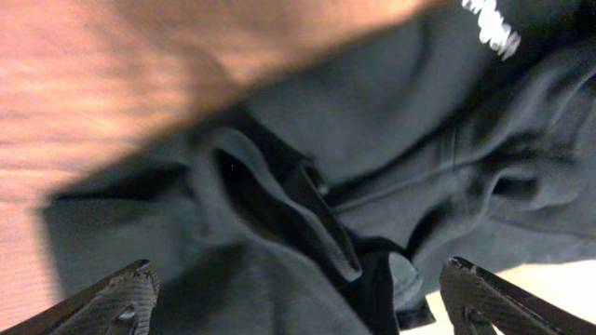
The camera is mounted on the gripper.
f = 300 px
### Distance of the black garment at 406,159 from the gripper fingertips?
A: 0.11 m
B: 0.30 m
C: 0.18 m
A

